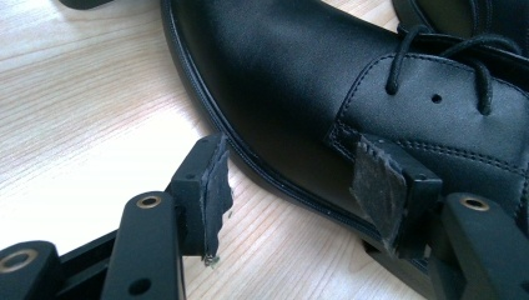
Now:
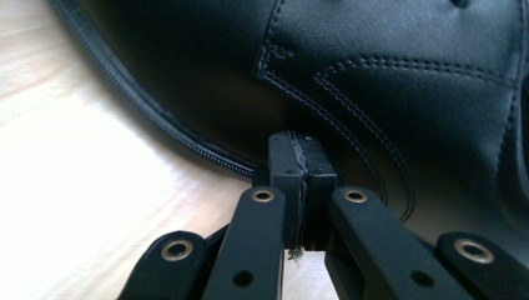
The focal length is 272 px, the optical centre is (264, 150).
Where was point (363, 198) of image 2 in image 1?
on the gripper
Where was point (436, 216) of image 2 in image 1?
hidden
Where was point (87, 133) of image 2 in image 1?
hidden
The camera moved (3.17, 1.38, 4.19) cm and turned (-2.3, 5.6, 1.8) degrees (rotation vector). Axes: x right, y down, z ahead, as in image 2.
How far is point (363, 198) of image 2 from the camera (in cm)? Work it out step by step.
Match in image 1: it moves with the camera, so can't triangulate
Estimated depth ≈ 7.4 cm
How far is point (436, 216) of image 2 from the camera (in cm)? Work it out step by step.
Match in image 1: hidden, so can't triangulate
Estimated depth ≈ 10.7 cm
